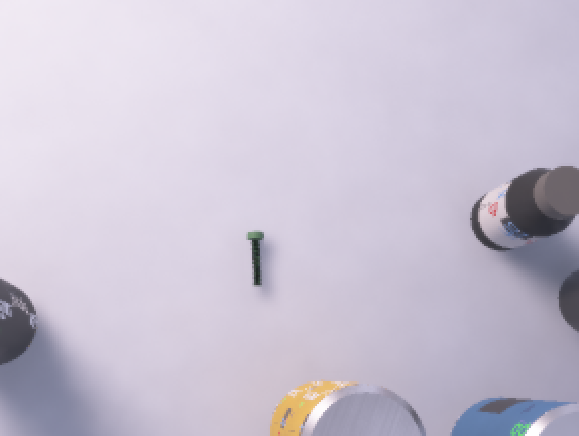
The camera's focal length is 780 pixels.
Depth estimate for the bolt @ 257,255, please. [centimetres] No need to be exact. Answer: 51 cm.
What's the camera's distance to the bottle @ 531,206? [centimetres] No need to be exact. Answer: Approximately 47 cm.
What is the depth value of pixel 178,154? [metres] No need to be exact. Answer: Roughly 0.53 m.
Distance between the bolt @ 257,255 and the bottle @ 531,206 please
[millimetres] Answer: I'd say 174 mm.
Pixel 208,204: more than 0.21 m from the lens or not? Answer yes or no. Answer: Yes
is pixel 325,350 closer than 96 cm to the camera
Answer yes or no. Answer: Yes
